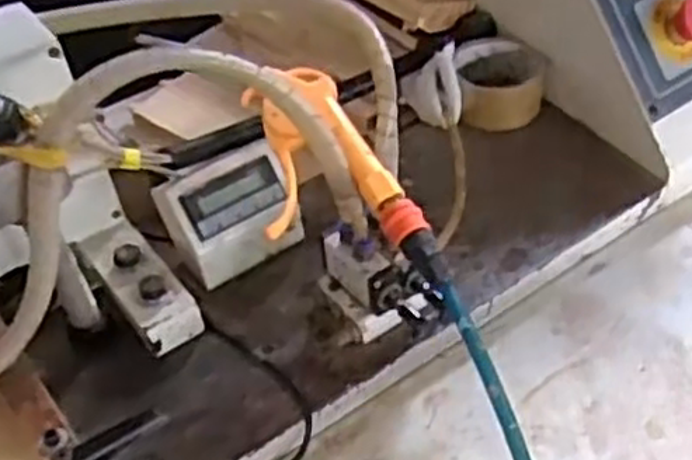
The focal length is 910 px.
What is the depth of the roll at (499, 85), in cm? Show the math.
Opposite edges: (499, 37), (499, 132)
Real size ≈ 8.6 cm
Apparent size = 132 - 37 = 95 px
Distance from the camera = focal length × real size / apparent size = 910 × 8.6 / 95 = 82.4 cm
